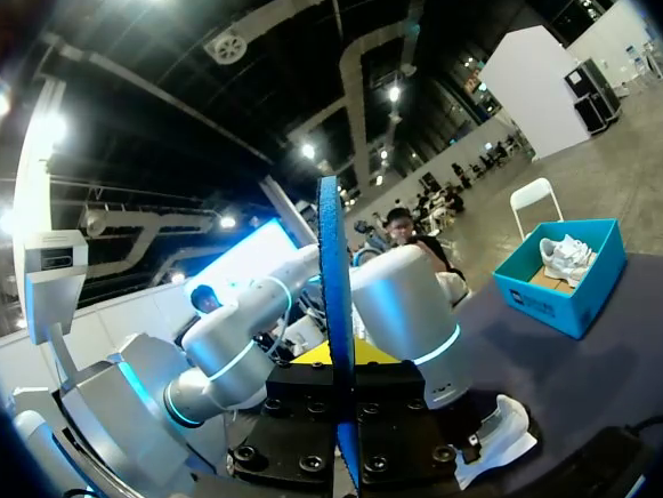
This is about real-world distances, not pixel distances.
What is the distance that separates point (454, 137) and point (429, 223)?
3344 millimetres

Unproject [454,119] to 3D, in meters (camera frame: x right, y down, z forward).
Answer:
(3.838, -4.143, 6.090)

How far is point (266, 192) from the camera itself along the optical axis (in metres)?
6.758

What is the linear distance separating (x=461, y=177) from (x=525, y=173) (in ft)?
8.324

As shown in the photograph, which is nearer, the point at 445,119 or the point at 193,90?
the point at 193,90

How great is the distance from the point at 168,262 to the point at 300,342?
4885 millimetres

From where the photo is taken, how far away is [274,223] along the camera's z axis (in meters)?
1.972

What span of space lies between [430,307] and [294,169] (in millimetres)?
7089

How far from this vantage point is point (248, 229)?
7404 millimetres

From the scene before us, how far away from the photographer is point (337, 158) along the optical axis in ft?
23.913

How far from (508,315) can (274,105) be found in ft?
18.737

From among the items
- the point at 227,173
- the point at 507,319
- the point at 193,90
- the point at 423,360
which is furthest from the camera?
the point at 227,173

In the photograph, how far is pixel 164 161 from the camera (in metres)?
4.050

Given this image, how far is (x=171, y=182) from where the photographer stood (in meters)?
4.604

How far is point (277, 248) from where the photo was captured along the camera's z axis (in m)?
1.955

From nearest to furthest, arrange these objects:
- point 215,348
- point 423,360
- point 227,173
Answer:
point 423,360
point 215,348
point 227,173

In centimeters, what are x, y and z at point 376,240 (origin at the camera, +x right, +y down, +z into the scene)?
(63.6, -12.3, 340.2)

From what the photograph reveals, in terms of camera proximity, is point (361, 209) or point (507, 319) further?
point (361, 209)

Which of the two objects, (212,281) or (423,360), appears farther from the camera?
(212,281)

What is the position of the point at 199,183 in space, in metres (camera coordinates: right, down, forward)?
(-3.363, -1.644, 5.261)

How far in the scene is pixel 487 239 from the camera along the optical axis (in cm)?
312.4

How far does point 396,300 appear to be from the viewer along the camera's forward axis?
228mm

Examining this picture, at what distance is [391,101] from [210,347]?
7.723 m
